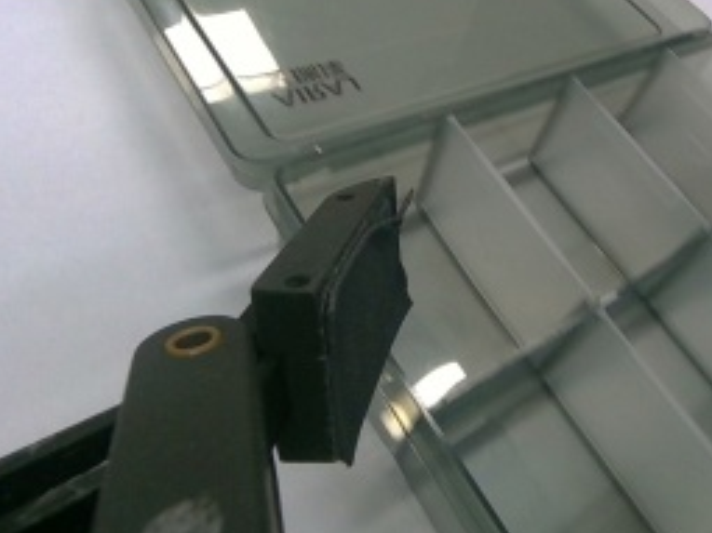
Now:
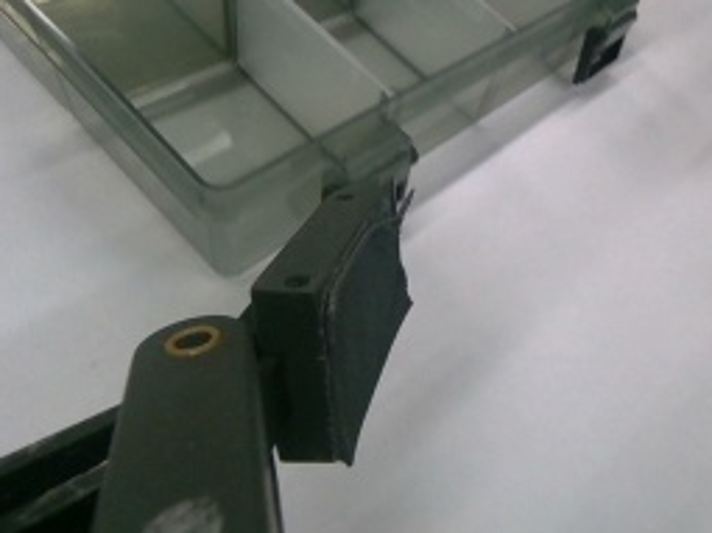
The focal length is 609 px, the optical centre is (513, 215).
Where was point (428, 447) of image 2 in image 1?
out of view
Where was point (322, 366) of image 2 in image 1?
on the gripper
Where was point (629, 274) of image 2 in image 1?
out of view
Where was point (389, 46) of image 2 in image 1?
[679, 343]
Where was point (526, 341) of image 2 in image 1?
out of view
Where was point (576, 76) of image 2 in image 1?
out of view
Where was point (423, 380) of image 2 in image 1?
out of view
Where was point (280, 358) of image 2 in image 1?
on the gripper
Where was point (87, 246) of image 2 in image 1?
out of view
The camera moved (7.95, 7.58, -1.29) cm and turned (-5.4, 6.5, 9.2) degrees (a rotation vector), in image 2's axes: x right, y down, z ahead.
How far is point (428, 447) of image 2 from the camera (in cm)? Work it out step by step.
Match in image 1: out of view, so can't triangulate
Depth: about 14.6 cm
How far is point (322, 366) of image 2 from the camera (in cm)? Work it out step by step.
Match in image 1: it moves with the camera, so can't triangulate
Depth: about 6.8 cm
